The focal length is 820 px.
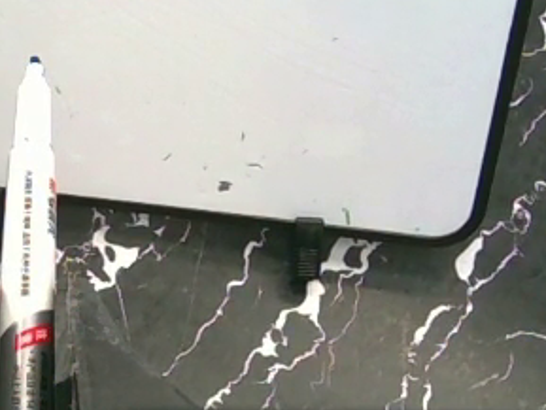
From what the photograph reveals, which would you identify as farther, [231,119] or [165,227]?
[165,227]

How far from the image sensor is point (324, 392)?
1.301 feet

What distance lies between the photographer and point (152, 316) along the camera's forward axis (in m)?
0.408

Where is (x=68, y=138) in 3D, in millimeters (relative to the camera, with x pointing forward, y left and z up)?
(394, 100, 33)

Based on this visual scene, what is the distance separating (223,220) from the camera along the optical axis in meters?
0.435

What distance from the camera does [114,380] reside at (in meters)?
0.093

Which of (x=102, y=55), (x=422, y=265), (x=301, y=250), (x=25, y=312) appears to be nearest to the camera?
(x=25, y=312)

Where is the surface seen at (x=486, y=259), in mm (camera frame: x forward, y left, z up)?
(437, -100, -27)

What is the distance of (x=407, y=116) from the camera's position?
0.378 m

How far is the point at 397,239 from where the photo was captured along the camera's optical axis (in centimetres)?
40.7

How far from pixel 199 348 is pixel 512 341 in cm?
14.4

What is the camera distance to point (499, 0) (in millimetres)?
356

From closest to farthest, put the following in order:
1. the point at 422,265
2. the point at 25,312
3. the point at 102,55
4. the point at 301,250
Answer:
the point at 25,312 < the point at 102,55 < the point at 301,250 < the point at 422,265

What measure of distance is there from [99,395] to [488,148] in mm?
318

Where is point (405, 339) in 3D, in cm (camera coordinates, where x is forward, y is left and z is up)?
(41.3, -5.9, -6.3)

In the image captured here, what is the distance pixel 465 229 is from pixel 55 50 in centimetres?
20.5

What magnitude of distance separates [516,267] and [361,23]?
0.151 metres

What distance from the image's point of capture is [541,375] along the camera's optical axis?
409 millimetres

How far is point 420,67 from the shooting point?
369mm

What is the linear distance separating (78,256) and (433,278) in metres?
0.177

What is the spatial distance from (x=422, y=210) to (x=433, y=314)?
5.5 cm

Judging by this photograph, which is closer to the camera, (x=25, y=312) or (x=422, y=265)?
(x=25, y=312)

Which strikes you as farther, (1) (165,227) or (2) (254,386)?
(1) (165,227)
